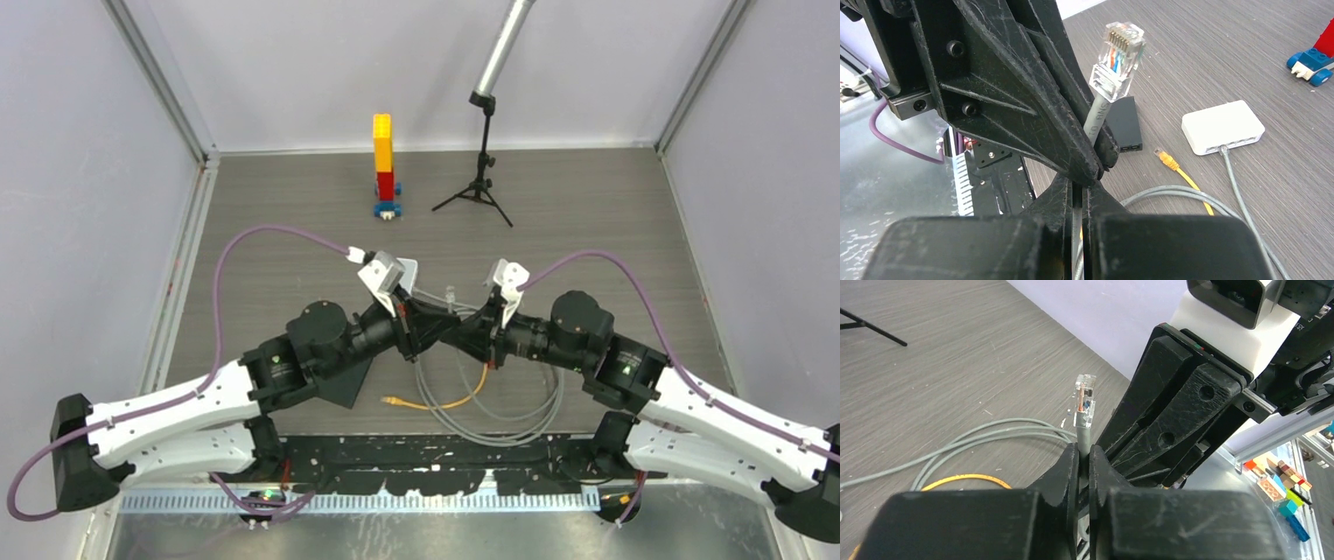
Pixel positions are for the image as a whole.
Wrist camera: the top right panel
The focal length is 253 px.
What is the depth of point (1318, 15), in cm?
49.3
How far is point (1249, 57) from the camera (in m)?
0.474
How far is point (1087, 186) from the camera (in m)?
0.106
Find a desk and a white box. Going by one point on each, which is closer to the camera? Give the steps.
Desk: at (1247, 58), depth ~ 47.3 cm
White box: at (1222, 120), depth ~ 39.1 cm
Compare the depths: 39.1 < 47.3
Closer to the camera: white box
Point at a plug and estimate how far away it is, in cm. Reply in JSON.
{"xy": [1120, 52], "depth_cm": 7.7}
